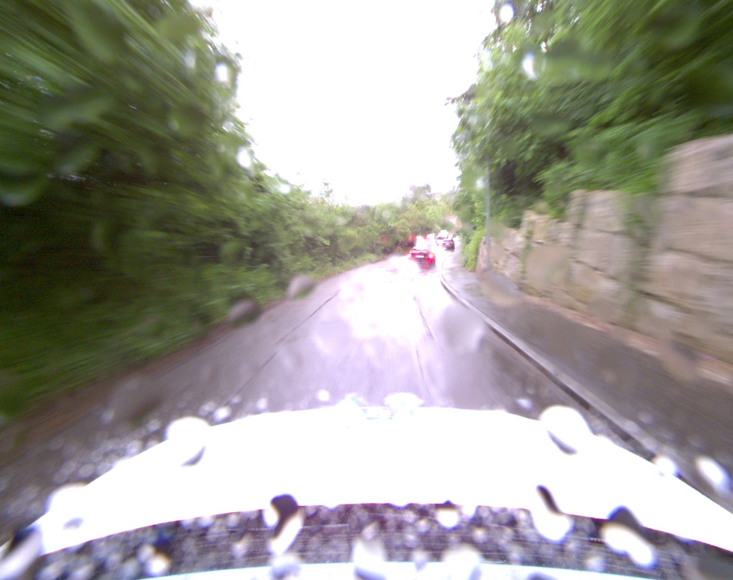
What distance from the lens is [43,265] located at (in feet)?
16.7

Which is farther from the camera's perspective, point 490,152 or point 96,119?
point 490,152

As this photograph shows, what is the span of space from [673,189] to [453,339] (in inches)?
146

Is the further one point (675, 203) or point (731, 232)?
point (675, 203)

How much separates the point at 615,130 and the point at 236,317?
824 centimetres

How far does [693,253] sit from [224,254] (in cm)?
976

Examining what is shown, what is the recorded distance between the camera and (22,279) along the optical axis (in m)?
4.75

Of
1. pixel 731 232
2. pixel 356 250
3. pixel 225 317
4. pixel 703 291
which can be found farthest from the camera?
pixel 356 250

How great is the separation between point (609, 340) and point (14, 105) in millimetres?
6754

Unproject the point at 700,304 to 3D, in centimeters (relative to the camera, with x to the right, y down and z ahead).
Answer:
(386, 15, 481)

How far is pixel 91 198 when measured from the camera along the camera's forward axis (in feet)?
15.9

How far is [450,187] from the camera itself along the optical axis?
129 feet

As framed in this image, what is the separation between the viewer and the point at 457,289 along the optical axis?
1340 centimetres

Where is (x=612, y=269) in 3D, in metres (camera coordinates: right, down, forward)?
(4.05, -0.34, 6.79)

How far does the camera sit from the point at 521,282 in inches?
452

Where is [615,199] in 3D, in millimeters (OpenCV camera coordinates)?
(4019, -1448, 6554)

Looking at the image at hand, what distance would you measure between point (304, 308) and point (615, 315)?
6944mm

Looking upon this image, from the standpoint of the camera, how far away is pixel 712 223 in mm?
4646

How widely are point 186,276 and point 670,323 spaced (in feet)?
24.6

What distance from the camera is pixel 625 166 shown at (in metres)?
6.98

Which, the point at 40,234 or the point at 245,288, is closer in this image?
the point at 40,234

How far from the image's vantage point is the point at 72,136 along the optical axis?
3.57 m

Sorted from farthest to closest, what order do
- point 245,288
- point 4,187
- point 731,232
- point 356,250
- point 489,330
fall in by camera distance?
1. point 356,250
2. point 245,288
3. point 489,330
4. point 731,232
5. point 4,187
